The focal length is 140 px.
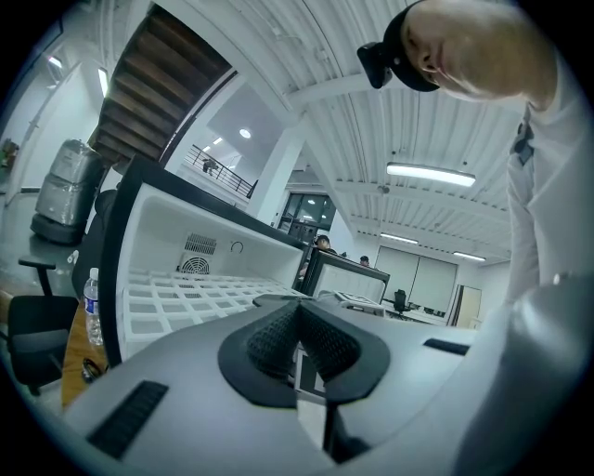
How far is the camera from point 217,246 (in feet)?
1.280

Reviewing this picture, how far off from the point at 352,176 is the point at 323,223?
1.785 meters

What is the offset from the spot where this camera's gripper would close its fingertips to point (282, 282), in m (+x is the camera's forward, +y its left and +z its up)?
(0.293, 0.054, -0.085)

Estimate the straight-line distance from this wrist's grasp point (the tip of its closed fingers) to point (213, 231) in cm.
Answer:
36.8

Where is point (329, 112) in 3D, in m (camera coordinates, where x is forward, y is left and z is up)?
(1.434, -0.410, 1.588)

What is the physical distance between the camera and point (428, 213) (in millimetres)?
2546

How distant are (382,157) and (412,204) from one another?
1496 millimetres

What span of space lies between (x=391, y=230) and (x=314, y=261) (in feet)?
14.540

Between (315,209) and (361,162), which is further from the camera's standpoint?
(315,209)

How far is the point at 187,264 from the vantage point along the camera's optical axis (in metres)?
0.316

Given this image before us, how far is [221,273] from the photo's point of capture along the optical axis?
1.357 ft

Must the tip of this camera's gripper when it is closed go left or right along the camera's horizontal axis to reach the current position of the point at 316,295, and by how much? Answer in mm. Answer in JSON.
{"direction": "right", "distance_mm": 47}

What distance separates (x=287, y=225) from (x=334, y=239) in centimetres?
159.0

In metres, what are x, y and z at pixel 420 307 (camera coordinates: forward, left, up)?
(3.796, -4.470, -2.612)

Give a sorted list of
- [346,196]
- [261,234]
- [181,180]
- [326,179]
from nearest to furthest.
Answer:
1. [181,180]
2. [261,234]
3. [326,179]
4. [346,196]

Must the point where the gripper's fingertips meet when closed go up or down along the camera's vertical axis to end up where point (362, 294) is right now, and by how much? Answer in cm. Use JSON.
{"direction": "down", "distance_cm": 16.7}

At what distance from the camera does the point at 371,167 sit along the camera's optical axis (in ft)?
7.077

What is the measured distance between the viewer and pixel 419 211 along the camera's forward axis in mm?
2661

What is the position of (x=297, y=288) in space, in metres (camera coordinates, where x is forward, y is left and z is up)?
(0.401, 0.002, -0.158)

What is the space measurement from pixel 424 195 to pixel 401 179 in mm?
555

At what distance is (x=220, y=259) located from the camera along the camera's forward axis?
405mm

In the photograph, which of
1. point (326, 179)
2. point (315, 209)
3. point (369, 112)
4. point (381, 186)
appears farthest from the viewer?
point (315, 209)

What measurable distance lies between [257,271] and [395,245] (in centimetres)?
538.2

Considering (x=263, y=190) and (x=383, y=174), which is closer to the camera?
(x=263, y=190)

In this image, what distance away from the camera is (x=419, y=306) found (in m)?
3.805

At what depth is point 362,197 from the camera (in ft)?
10.343

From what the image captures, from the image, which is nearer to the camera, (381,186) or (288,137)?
(288,137)
